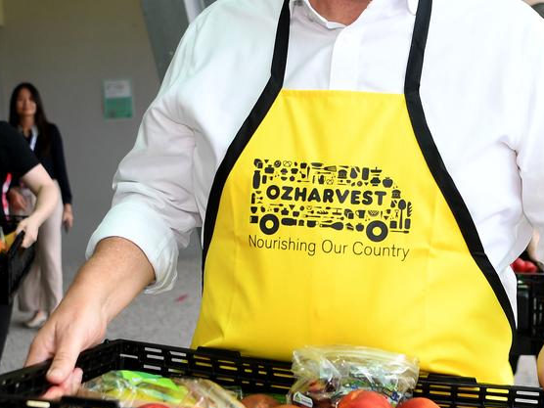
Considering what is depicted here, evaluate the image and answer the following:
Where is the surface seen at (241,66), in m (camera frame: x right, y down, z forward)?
(-0.05, -0.24, 1.66)

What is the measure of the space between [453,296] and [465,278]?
0.03 m

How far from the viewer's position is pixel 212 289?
5.40 feet

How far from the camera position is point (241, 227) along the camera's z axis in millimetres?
1563

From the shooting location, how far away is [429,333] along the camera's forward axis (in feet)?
4.88

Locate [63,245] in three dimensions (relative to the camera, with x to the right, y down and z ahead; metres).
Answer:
(-2.35, 0.46, 11.40)

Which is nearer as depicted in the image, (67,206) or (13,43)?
(67,206)

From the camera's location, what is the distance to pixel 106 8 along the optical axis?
11133 mm

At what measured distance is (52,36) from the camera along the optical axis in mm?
11374

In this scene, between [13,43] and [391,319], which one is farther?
[13,43]

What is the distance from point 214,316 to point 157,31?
2.93m

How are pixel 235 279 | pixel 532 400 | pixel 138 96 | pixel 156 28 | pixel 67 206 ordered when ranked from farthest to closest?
1. pixel 138 96
2. pixel 67 206
3. pixel 156 28
4. pixel 235 279
5. pixel 532 400

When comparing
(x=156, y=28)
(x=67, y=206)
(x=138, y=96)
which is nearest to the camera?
(x=156, y=28)

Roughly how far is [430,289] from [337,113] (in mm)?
315

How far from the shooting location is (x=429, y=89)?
59.7 inches

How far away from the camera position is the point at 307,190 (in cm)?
151

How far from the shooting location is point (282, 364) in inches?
61.1

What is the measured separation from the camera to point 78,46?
11261 millimetres

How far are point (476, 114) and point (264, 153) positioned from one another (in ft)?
1.13

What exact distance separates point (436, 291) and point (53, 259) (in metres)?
6.07

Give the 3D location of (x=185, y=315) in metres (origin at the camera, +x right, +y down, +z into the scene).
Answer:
(-0.69, 0.90, 7.98)

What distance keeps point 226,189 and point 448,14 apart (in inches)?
18.5

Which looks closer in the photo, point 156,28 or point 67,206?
point 156,28
